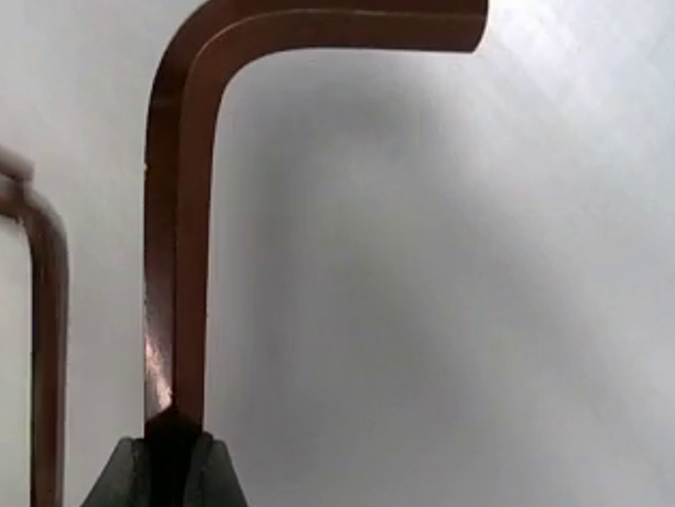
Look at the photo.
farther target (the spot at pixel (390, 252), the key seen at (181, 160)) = The spot at pixel (390, 252).
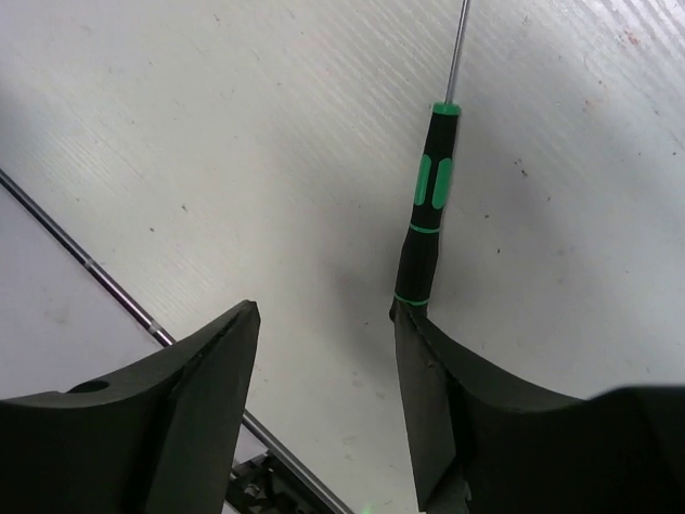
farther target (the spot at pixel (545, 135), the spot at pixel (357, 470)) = The spot at pixel (357, 470).
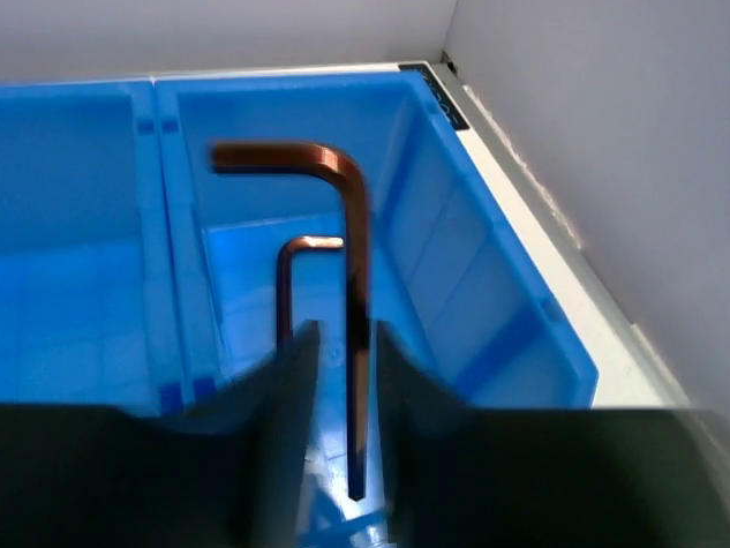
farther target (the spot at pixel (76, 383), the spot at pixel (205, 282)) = The spot at pixel (76, 383).
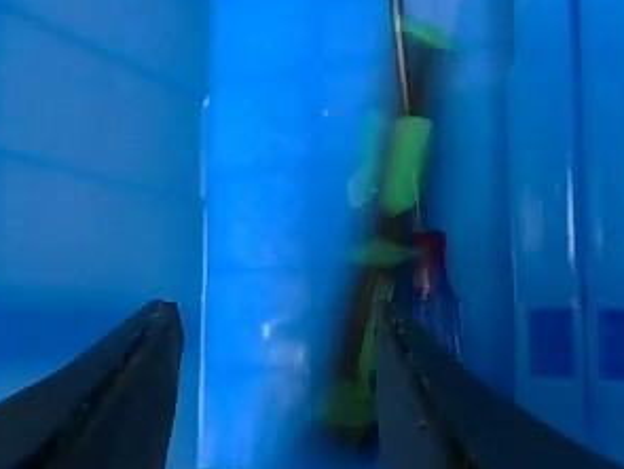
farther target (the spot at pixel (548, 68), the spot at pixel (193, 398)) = The spot at pixel (193, 398).
